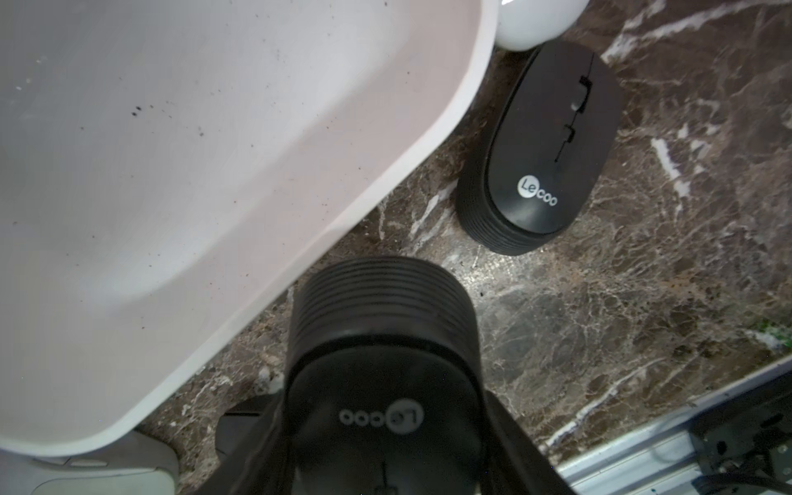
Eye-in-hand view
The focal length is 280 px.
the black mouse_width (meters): 0.05
